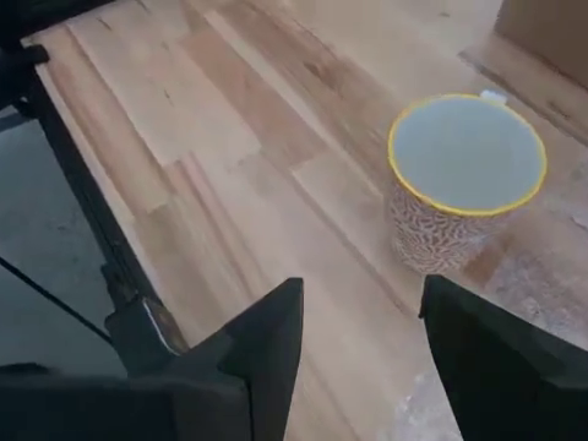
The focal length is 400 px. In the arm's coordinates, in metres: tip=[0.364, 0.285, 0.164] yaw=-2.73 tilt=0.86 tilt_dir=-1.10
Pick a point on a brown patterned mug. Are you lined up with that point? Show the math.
Brown patterned mug: at (466, 147)
Where the gripper would land if lowered straight down: (362, 375)
Error right in the image ≈ 0.063 m
Error up in the image ≈ 0.109 m
Image right, in the arm's axes = (cos(yaw), sin(yaw)) = (cos(-2.73), sin(-2.73)) = (-0.916, -0.400)
Image up, in the arm's axes = (-sin(yaw), cos(yaw)) = (0.400, -0.916)
Move = error right × image right + error up × image up = 0.063 × (-0.916, -0.400) + 0.109 × (0.400, -0.916) = (-0.014, -0.125) m
Goal = tip + move = (0.364, 0.285) + (-0.014, -0.125) = (0.350, 0.160) m
Length of the move = √((-0.014)² + (-0.125)²) = 0.126 m
Lined up (within 0.02 m)? 0.126 ≥ 0.02, so no
